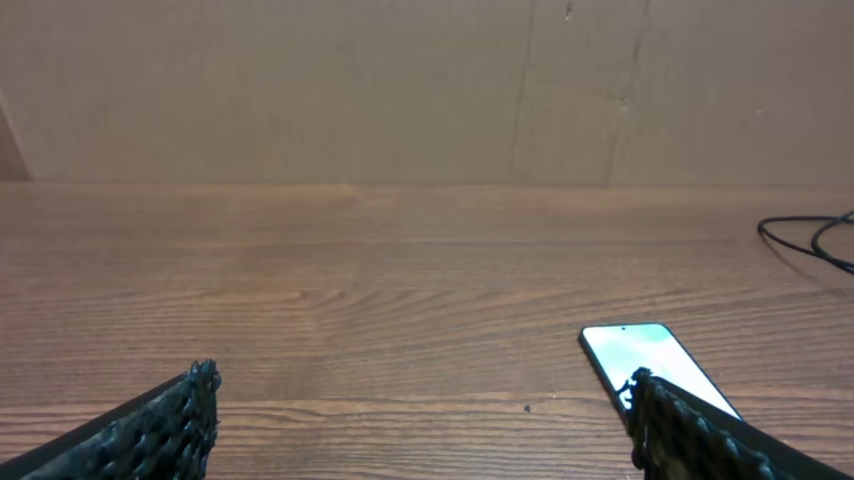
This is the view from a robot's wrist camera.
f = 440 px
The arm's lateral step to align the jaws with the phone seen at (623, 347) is 15.2cm to the right.
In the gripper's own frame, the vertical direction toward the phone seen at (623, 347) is down.
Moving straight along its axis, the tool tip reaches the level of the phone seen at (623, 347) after 19.5cm.
